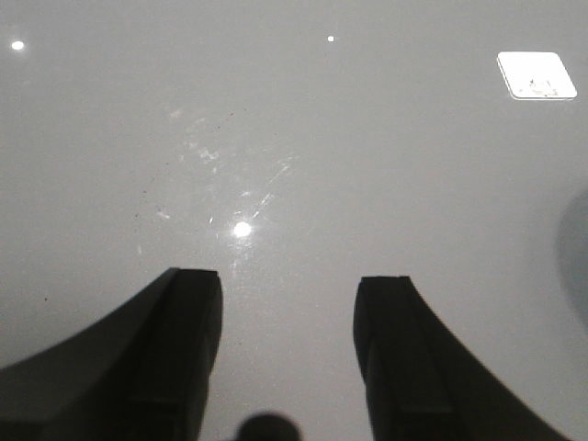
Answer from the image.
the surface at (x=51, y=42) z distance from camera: 17 inches.
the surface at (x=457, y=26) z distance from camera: 18 inches.
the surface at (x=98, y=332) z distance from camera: 3 inches.
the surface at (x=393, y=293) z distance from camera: 4 inches.
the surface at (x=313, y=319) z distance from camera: 11 inches.
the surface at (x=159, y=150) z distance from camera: 14 inches.
